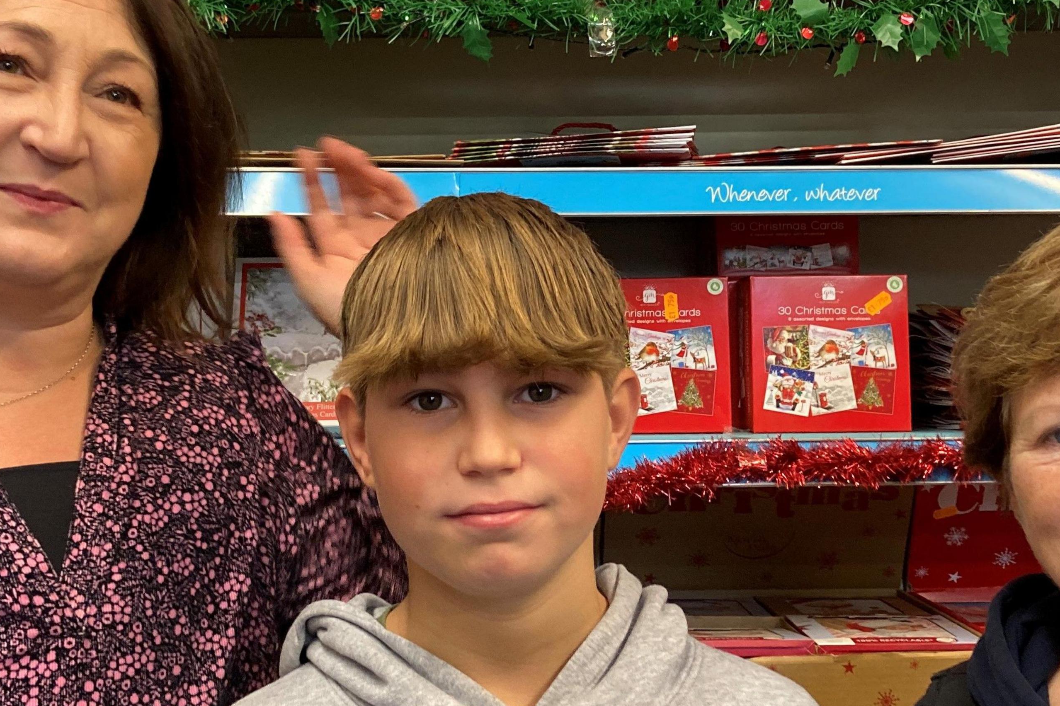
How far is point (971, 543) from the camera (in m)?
2.518
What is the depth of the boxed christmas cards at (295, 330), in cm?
219.1
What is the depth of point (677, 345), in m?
2.113
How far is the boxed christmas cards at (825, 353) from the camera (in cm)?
210.4
